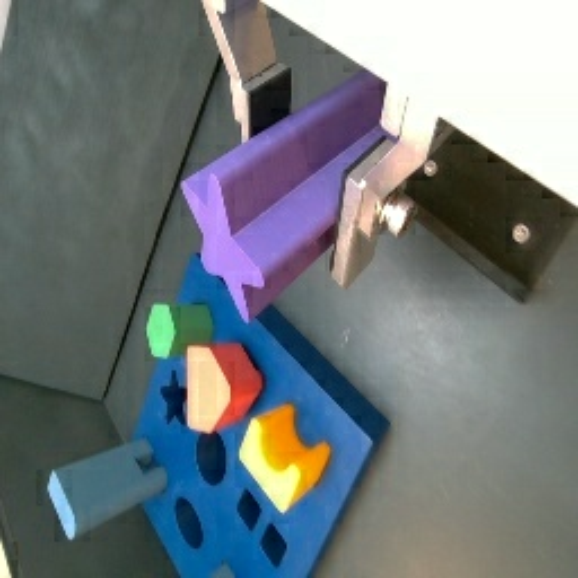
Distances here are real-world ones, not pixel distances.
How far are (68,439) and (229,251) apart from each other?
48.3 cm

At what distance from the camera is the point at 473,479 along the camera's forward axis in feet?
0.904

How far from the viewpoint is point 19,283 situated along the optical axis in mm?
462

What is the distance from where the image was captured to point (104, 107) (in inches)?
16.35

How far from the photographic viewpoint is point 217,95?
429mm

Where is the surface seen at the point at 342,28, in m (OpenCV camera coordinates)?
(0.013, -0.044, 0.078)

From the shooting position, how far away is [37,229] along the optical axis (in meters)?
0.446

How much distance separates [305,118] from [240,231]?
0.040m

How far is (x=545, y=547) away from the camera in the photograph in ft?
0.822

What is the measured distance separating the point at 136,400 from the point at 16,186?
0.834 feet

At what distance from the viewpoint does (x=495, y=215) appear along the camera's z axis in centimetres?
26.3

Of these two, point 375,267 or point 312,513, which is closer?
point 312,513

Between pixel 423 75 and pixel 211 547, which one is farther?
pixel 211 547

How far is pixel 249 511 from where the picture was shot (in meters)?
0.346

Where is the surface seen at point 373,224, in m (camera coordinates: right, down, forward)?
(0.029, -0.016, 0.113)

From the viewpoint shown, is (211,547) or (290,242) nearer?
(290,242)

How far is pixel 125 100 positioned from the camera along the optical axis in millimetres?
416

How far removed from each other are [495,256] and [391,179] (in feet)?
0.664

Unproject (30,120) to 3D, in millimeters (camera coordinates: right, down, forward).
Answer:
(-293, -149, 407)

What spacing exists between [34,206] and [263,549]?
40.5 centimetres

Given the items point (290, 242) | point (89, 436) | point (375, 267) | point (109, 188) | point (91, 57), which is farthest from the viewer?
point (89, 436)

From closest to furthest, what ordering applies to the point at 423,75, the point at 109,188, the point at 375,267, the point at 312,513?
1. the point at 423,75
2. the point at 312,513
3. the point at 375,267
4. the point at 109,188

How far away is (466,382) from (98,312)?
0.460 metres
